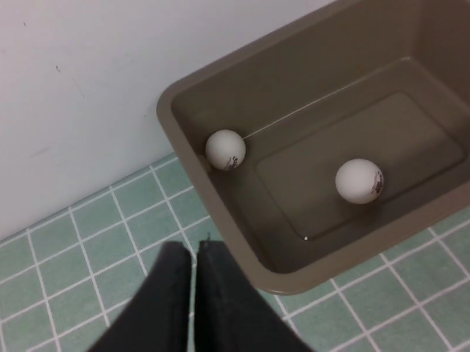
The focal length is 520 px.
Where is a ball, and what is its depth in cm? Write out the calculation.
Pixel: (358, 180)
Edges: (335, 181), (383, 181)
Apparent size = 383 - 335 = 48 px
Real size ≈ 4.0 cm
Distance from the camera = focal length × real size / apparent size = 520 × 4.0 / 48 = 43.3 cm
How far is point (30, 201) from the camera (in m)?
0.526
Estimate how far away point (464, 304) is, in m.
0.414
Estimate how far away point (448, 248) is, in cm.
44.3
